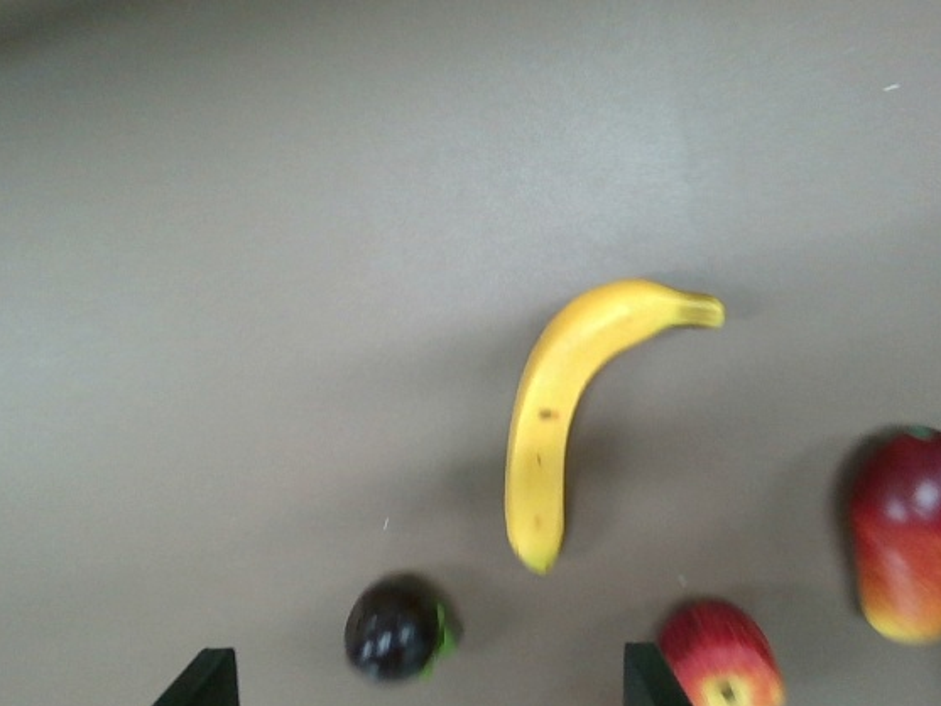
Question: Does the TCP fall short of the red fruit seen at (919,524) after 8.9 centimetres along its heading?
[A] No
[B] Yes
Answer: [B] Yes

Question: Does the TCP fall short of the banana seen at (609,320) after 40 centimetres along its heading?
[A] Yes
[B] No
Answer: [B] No

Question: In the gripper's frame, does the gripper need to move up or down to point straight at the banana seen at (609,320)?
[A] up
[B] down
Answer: [A] up

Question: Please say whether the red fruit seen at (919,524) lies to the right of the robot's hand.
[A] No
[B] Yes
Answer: [B] Yes

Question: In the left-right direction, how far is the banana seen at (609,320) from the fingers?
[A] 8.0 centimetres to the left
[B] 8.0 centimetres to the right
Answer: [B] 8.0 centimetres to the right

